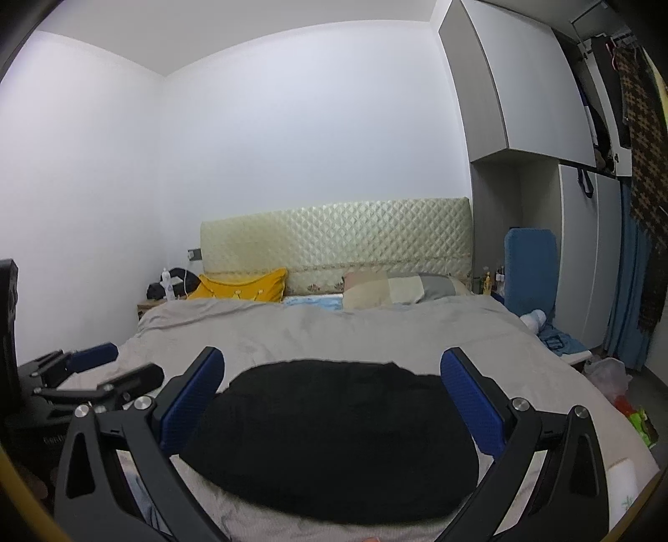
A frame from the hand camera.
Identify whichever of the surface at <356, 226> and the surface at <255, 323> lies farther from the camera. Ranking the surface at <356, 226> and the surface at <255, 323> by depth, the farther comes out as the surface at <356, 226>.
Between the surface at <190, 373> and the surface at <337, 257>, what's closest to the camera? In the comparison between the surface at <190, 373> and the surface at <337, 257>, the closer to the camera is the surface at <190, 373>.
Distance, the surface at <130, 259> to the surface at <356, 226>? The surface at <130, 259> and the surface at <356, 226> sit about 1.53 m from each other.
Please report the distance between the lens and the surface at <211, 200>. In camera coordinates, the surface at <211, 200> has a depth of 1.57 m.
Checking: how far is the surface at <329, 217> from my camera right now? The camera sees the surface at <329, 217> at a depth of 1.44 m.
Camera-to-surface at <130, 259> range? The estimated depth of the surface at <130, 259> from the camera is 1.37 m.
